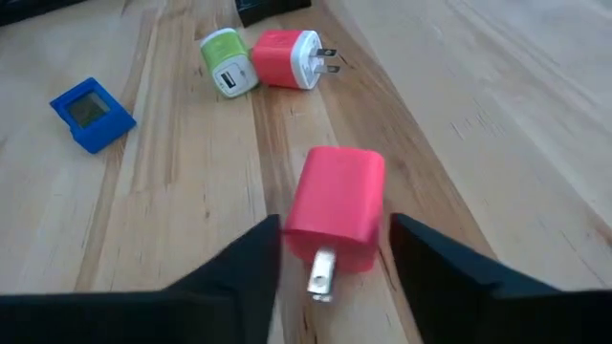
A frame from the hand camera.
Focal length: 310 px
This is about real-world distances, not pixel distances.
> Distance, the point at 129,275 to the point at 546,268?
~17.5cm
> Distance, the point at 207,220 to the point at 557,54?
~21.2cm
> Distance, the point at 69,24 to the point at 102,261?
~32.8cm
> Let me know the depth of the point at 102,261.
~15.1cm
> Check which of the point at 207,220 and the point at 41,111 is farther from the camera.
The point at 41,111
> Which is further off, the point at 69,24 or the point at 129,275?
The point at 69,24
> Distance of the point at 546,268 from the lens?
~11.2cm
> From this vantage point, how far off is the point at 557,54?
~17.4cm
